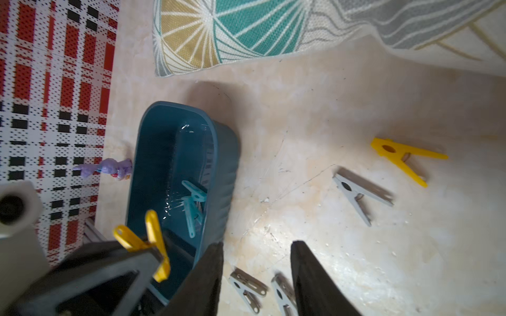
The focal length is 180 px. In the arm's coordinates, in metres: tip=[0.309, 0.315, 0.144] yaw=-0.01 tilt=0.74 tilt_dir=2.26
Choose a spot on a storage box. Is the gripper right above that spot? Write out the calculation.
Storage box: pixel (228, 169)
Where the gripper would land: (314, 211)
Error right in the picture ≈ -0.098 m
Error up in the picture ≈ 0.044 m
Picture right, in the arm's axes = (cos(yaw), sin(yaw)) = (cos(-0.01), sin(-0.01)) = (1.000, -0.010)
Picture up, in the arm's axes = (-sin(yaw), cos(yaw)) = (0.010, 1.000)
Move = error right · picture right + error up · picture up = -0.098 · (1.000, -0.010) + 0.044 · (0.010, 1.000) = (-0.098, 0.045) m
New position = tip + move = (0.309, 0.315) + (-0.098, 0.045) = (0.211, 0.360) m
Length of the move = √((-0.098)² + 0.045²) = 0.108 m
Lined up (within 0.02 m)? 0.108 ≥ 0.02, so no
